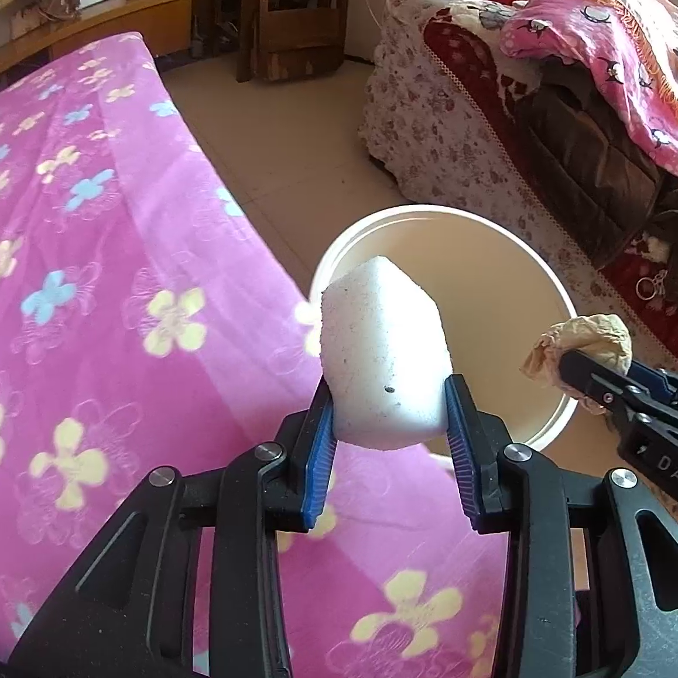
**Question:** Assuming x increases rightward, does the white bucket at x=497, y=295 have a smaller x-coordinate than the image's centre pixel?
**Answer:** No

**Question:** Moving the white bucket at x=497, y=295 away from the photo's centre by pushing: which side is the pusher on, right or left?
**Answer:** Left

